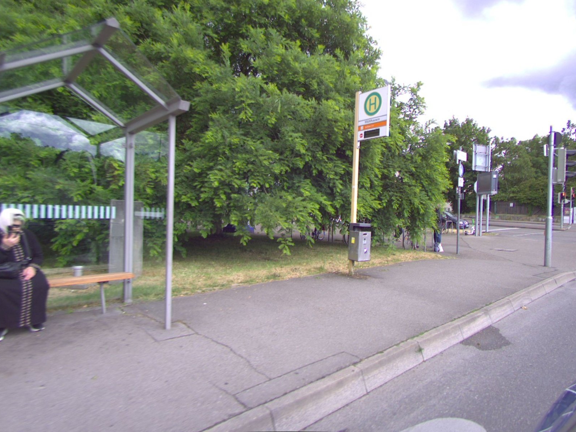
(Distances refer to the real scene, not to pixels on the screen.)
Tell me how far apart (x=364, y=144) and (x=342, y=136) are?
3.03 ft

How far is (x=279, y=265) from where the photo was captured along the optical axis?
732 centimetres

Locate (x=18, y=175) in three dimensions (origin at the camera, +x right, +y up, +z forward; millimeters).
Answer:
(-5210, 748, 6940)

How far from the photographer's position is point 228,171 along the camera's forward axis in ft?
23.4

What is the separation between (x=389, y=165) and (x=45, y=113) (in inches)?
342

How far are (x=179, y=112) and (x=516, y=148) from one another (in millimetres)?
55454

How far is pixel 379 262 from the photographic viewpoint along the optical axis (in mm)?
8614

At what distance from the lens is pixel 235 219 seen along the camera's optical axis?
23.9 feet

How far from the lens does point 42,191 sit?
6773 mm

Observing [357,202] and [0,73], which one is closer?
[0,73]

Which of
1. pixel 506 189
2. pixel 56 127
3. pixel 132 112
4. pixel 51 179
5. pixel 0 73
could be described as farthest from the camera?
pixel 506 189

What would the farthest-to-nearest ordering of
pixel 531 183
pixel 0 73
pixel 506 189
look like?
pixel 506 189
pixel 531 183
pixel 0 73

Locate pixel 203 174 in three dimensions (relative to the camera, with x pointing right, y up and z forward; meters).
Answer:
(-1.80, 0.85, 7.68)

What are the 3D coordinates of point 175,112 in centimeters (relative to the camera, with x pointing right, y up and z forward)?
(-120, 105, 378)

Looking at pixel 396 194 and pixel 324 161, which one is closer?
pixel 324 161

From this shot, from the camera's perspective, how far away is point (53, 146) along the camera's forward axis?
7.48 meters

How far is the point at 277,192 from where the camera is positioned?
25.2 feet

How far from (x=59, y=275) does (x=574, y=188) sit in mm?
47813

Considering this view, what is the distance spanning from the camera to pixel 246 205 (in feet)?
24.0

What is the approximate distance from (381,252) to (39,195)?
806cm

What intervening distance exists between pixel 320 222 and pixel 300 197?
1258 mm

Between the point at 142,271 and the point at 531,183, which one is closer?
the point at 142,271

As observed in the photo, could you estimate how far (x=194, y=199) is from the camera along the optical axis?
7665 mm
